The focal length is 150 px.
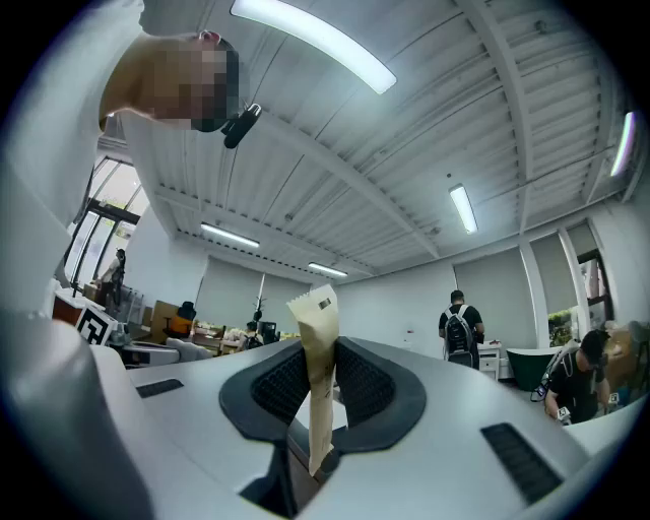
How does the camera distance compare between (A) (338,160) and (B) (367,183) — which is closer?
(A) (338,160)

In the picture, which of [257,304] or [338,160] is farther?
[257,304]

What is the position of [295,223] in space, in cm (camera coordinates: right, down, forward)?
(-58.3, -68.8, 273.7)

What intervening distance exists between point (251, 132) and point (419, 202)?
232.7cm

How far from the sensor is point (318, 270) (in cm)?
500.8

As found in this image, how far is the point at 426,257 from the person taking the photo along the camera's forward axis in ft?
10.767

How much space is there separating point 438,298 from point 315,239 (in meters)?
3.032

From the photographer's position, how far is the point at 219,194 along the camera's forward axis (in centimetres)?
208.3

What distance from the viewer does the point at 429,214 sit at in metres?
2.151

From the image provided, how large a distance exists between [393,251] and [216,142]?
145.16 inches

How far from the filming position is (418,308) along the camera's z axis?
321.9cm

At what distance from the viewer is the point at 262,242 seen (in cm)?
352.4

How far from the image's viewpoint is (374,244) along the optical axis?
10.377ft

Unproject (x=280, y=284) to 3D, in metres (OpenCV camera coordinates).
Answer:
(-1.496, 0.766, 4.841)

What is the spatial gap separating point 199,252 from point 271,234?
2.516 meters

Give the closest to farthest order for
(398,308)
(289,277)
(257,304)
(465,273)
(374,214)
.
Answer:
(374,214), (465,273), (398,308), (257,304), (289,277)

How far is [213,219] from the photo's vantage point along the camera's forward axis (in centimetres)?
270.1

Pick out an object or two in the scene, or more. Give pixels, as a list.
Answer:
- packet (320,356)
